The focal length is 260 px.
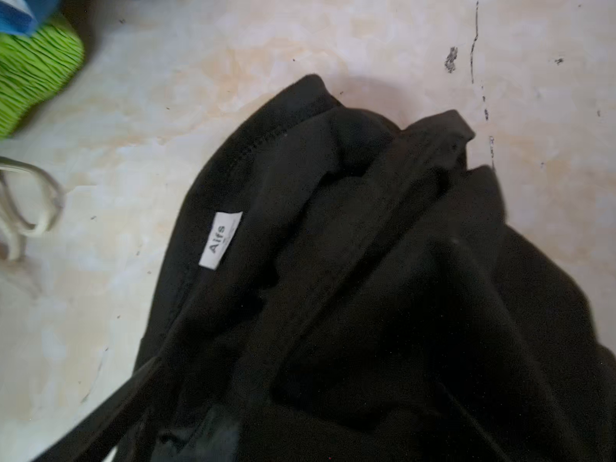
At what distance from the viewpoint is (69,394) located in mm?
166

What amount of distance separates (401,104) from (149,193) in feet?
0.640

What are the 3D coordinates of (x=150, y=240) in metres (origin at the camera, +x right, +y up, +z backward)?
(-0.113, -0.006, -0.179)

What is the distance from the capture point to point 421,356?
84 millimetres

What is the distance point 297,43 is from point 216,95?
74mm

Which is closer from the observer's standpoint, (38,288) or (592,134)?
(38,288)

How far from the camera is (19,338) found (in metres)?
0.169

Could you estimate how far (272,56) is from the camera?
0.197 m

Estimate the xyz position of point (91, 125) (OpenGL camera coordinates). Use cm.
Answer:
(-16.8, 7.6, -18.7)

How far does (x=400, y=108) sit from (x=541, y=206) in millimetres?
115

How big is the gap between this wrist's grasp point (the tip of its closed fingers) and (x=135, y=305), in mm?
138

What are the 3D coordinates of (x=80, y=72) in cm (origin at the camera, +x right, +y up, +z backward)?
(-18.1, 11.8, -19.2)

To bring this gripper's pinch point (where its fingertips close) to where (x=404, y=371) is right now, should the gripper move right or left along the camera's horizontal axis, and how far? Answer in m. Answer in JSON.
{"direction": "right", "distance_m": 0.037}

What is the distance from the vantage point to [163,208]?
7.14 inches

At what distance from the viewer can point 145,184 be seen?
18.3cm

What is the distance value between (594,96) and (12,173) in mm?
434

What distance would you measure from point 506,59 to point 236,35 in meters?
0.205

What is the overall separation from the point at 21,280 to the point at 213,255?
18.1 centimetres

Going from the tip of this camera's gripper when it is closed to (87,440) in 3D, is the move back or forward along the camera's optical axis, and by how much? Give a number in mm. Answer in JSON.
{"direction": "back", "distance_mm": 33}

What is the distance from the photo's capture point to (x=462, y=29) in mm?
202

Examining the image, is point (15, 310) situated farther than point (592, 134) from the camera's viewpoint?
No

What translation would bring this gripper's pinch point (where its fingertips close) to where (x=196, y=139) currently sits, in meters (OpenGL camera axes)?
(-0.076, 0.113, -0.093)

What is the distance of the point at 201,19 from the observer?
0.199 meters

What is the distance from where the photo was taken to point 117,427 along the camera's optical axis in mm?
72
